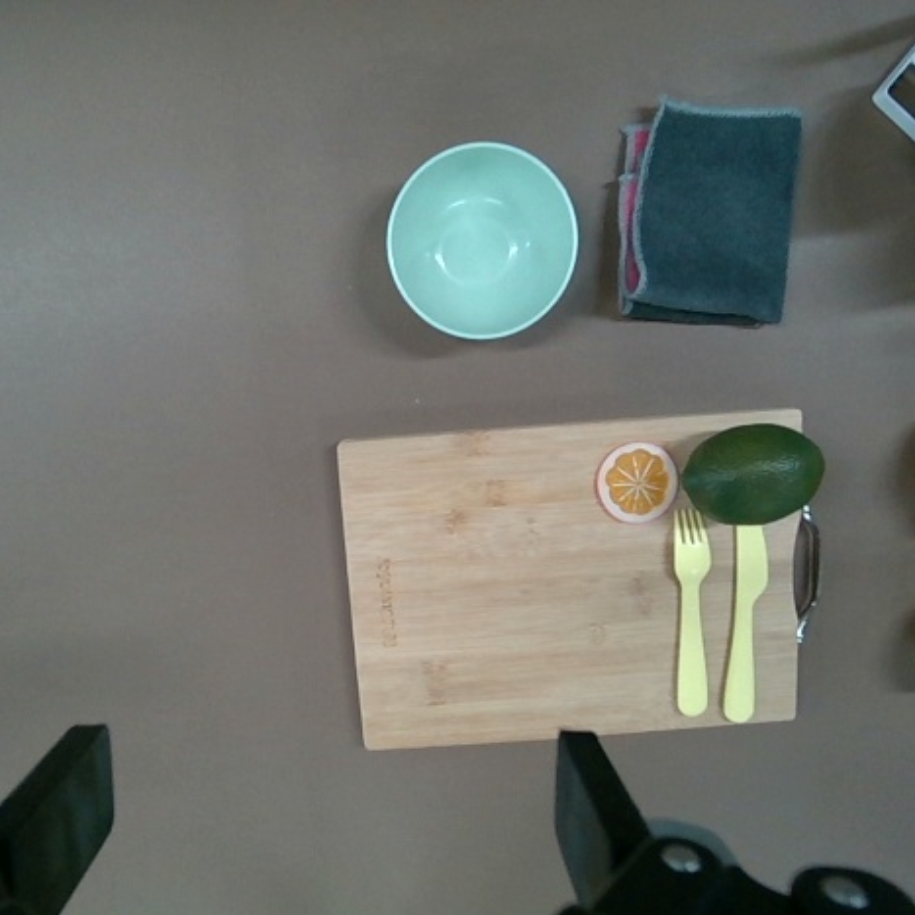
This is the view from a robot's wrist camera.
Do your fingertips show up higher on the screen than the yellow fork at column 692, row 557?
No.
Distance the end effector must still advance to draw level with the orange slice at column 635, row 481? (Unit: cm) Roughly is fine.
Approximately 37 cm.
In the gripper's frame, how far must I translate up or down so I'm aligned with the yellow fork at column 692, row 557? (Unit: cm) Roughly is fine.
The TCP, moving up or down in the gripper's own frame to center on the yellow fork at column 692, row 557, needs to go 4 cm down.
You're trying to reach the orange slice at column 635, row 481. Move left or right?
Right for the orange slice at column 635, row 481.
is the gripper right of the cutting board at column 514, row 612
no
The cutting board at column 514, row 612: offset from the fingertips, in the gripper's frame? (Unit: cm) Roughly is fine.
Move the gripper 10 cm right, 9 cm down and 38 cm forward.
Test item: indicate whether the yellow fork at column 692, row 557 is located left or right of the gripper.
Easy: right.
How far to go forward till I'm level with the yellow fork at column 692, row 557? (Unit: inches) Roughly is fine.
Close to 15 in.
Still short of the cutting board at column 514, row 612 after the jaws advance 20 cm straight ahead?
yes
